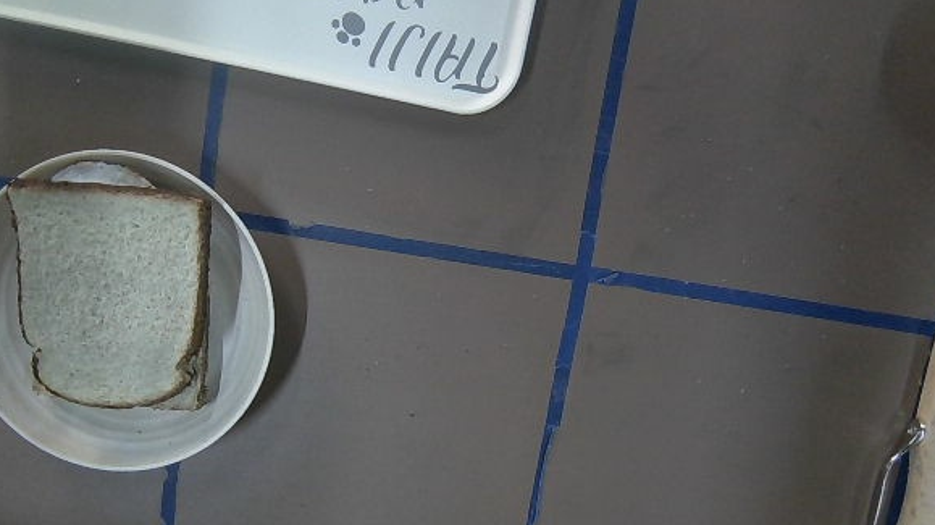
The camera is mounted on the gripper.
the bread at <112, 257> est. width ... 10.9cm.
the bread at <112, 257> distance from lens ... 44.4cm.
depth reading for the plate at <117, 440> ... 49.5cm.
